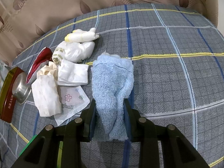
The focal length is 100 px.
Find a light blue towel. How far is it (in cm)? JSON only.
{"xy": [113, 79], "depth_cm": 11.4}
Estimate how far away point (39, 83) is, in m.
0.140
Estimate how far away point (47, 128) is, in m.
0.063
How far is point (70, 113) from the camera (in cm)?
15.7
